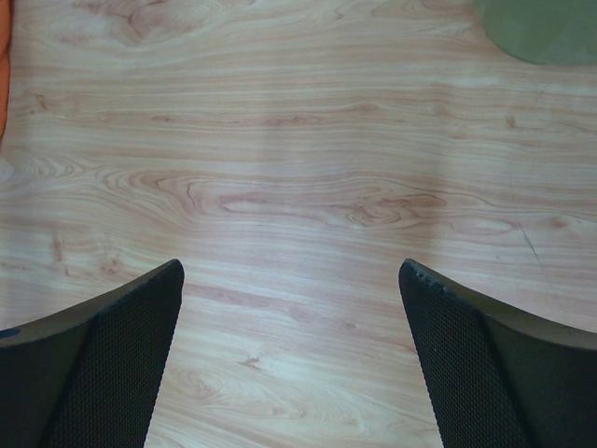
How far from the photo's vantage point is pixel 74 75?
419 millimetres

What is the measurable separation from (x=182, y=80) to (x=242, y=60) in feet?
0.229

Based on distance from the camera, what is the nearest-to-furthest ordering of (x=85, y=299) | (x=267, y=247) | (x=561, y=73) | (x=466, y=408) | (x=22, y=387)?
(x=22, y=387)
(x=466, y=408)
(x=561, y=73)
(x=267, y=247)
(x=85, y=299)

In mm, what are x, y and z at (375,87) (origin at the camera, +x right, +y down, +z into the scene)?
(69, -115, 307)

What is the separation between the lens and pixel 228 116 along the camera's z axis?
35.5 cm

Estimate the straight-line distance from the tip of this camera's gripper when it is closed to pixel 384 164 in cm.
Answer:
19.0

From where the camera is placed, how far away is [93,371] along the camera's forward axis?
3.30 inches

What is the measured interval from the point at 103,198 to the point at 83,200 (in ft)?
0.100

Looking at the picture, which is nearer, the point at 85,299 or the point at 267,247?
the point at 267,247

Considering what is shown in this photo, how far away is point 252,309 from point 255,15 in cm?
28.3

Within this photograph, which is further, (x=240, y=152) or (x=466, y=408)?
(x=240, y=152)

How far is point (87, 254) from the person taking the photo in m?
0.425

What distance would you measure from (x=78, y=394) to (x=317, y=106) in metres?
0.292

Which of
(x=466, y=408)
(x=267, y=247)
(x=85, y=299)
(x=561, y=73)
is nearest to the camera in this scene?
(x=466, y=408)

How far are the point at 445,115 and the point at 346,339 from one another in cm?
20.9

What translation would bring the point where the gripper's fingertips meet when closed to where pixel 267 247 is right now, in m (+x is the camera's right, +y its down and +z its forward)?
(-0.025, 0.004, 0.199)

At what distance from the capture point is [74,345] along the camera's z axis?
0.076 meters

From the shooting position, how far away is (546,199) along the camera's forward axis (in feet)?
0.884

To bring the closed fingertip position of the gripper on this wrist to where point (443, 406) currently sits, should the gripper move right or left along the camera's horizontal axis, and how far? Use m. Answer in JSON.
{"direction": "right", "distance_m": 0.046}

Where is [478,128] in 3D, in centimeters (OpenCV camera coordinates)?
(14.5, -7.4, 28.3)

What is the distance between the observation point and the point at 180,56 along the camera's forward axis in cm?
37.0

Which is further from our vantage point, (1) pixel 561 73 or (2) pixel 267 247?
(2) pixel 267 247

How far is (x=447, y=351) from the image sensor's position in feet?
0.346

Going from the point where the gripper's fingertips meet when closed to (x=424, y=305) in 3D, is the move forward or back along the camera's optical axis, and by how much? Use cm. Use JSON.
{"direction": "back", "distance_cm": 2.6}

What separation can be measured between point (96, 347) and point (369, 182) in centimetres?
26.2

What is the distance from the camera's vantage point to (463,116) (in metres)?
0.286

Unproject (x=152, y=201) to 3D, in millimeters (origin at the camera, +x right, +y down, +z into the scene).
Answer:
(-154, -23, 390)
